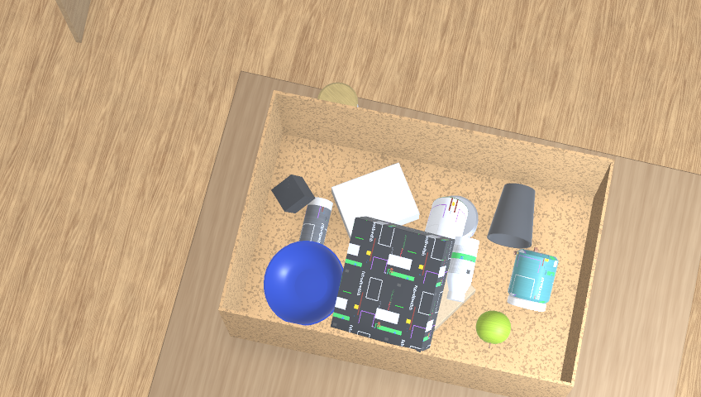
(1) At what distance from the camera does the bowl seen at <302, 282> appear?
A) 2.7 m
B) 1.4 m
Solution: A) 2.7 m
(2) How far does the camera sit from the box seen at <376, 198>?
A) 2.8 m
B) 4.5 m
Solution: A) 2.8 m
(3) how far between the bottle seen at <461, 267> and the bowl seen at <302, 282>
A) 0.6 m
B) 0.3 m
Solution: B) 0.3 m
